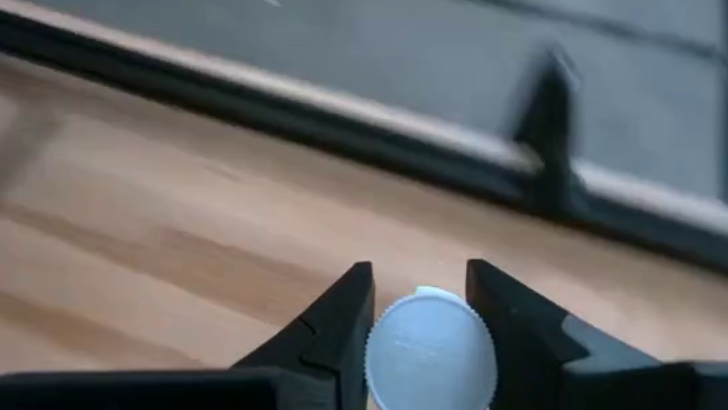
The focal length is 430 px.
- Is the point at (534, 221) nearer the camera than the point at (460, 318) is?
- no
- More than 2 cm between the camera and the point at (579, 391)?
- yes
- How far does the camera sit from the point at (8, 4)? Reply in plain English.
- The z-distance from the camera to the point at (8, 4) is 27.7 cm.
